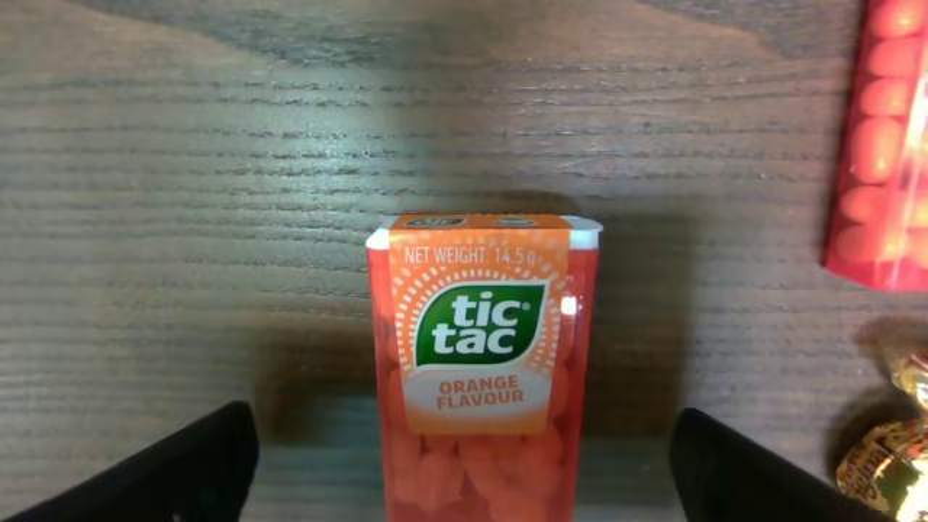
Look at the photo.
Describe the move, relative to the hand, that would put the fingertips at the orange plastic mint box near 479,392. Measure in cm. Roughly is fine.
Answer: 0 right / 2 up / 1 back
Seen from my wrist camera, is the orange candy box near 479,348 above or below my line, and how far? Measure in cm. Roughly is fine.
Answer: 3 up
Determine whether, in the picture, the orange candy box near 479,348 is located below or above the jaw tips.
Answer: above
